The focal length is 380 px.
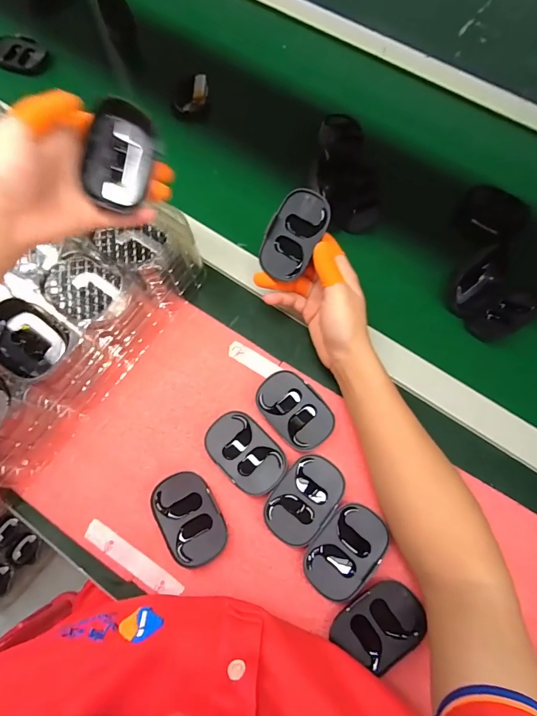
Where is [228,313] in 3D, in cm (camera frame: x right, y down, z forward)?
(-5.1, -5.5, 47.7)

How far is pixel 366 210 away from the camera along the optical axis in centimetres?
50.5

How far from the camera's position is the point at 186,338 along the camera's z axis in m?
0.443

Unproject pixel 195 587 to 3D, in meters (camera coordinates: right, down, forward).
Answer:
(-0.070, 0.221, 0.352)

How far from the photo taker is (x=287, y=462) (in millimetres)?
381

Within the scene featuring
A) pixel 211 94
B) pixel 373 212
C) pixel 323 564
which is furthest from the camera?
pixel 211 94

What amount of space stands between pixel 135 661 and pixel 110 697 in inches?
0.92

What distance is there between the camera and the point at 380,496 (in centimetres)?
35.1

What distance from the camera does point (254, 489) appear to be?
14.66 inches

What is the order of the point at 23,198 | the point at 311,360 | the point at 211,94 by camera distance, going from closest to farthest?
the point at 23,198 < the point at 311,360 < the point at 211,94

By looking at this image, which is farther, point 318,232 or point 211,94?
point 211,94

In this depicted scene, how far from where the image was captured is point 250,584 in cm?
35.7

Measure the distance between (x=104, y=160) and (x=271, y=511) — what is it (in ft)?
1.173

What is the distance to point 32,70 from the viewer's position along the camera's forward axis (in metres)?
0.606

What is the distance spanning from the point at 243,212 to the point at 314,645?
59.6 cm

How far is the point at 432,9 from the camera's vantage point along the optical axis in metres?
0.687

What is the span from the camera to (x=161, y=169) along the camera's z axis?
14.37 inches

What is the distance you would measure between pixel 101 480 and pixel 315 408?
23.8cm

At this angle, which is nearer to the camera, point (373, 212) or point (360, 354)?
point (360, 354)

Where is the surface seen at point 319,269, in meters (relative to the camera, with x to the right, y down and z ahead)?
(0.049, -0.084, 0.367)

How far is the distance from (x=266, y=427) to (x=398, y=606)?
0.206m

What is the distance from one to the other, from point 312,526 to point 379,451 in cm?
10.0

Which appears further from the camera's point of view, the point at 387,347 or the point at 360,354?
the point at 387,347
